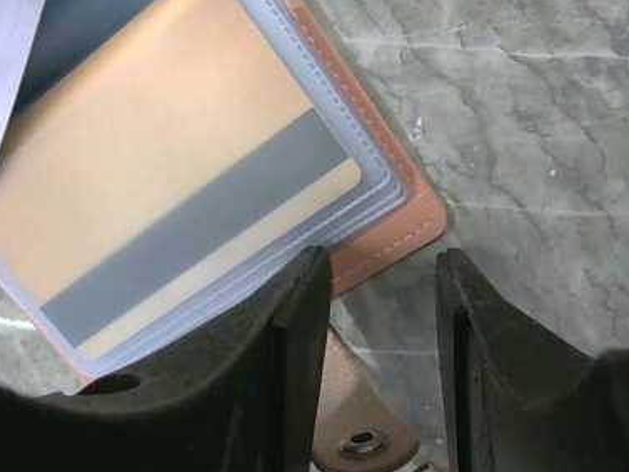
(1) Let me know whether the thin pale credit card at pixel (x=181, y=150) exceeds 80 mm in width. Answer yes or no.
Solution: No.
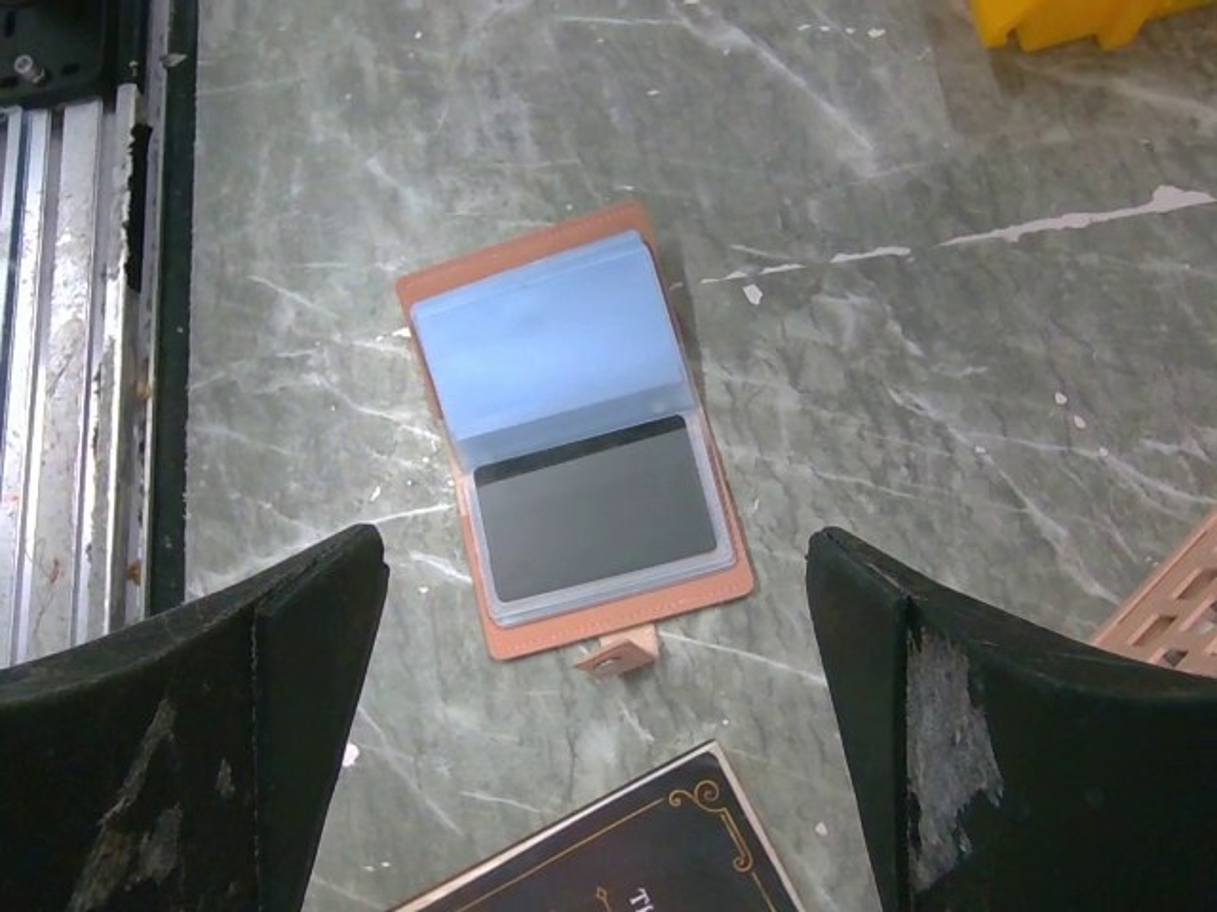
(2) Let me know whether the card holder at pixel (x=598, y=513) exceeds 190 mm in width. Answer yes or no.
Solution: No.
